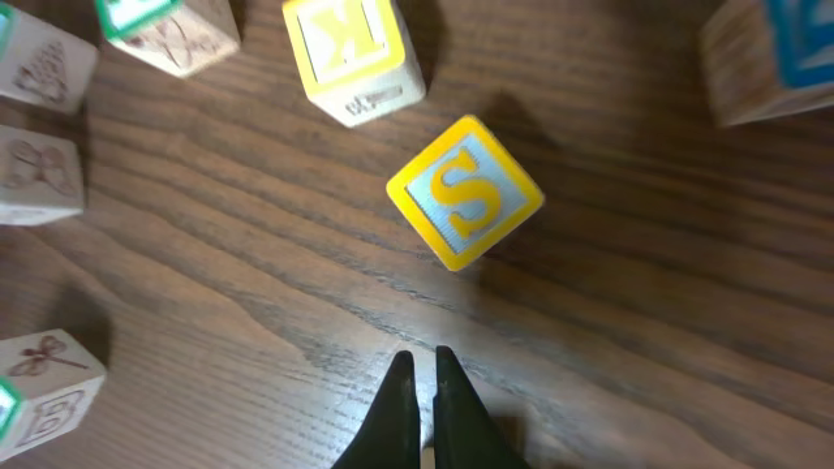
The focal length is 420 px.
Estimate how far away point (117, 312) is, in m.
0.168
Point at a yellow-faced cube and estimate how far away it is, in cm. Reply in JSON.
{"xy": [464, 194], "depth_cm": 10.8}
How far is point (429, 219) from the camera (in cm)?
10.9
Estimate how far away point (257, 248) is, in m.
0.155
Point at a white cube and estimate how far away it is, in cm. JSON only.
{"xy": [54, 375], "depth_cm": 15.3}
